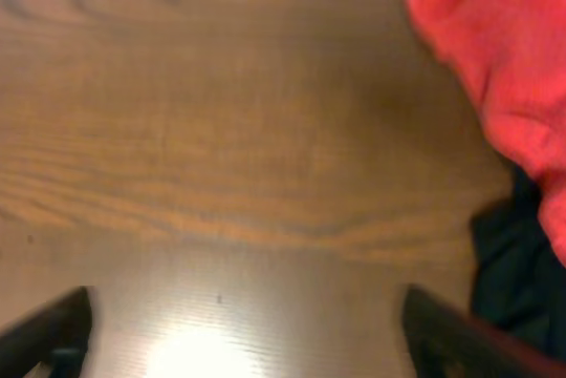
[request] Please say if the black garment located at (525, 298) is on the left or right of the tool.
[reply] Right, I think.
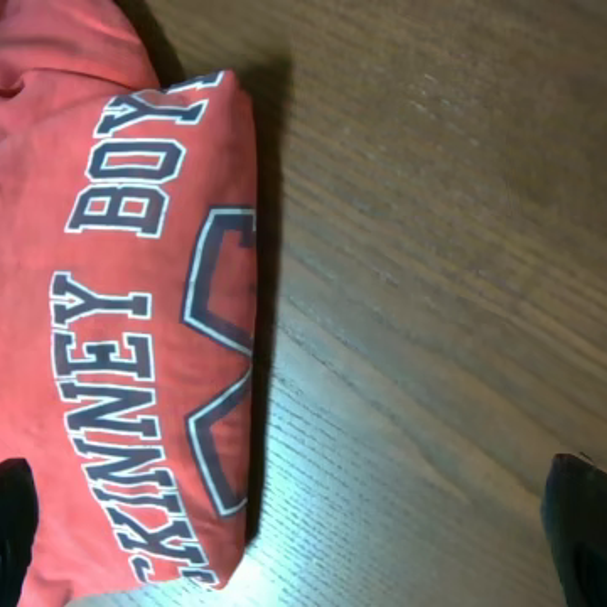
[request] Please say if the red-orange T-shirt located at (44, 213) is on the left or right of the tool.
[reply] Left, I think.
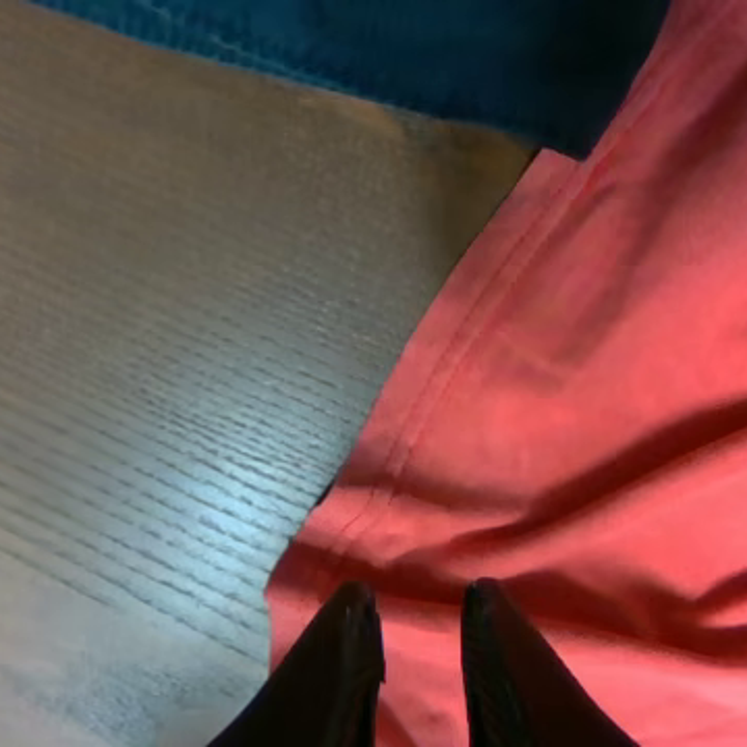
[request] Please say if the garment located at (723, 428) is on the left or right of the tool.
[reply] Right, I think.
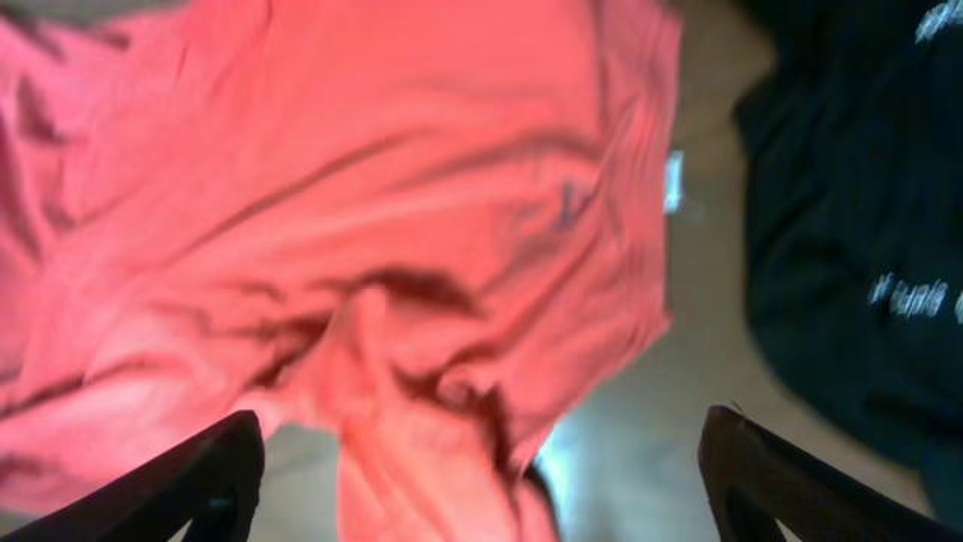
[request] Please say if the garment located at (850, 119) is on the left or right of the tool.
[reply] Right, I think.
